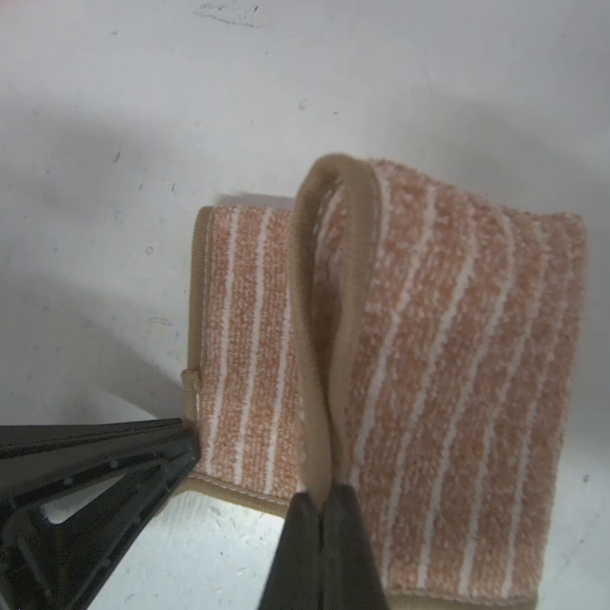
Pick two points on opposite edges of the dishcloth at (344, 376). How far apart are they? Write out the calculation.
Actual span ~ 13.5 cm
Edges: (189, 353), (565, 411)
Apparent span = sqrt((565 - 189)**2 + (411 - 353)**2) = 380 px
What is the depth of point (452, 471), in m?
0.116
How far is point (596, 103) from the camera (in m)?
0.154
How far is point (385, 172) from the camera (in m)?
0.093
